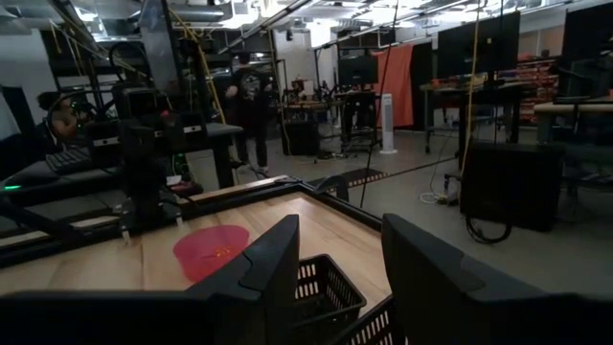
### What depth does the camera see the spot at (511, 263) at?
1.71 m

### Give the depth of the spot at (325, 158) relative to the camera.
4.22 m

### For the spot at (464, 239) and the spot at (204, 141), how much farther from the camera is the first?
1.41 m

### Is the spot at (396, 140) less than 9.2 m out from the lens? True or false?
True

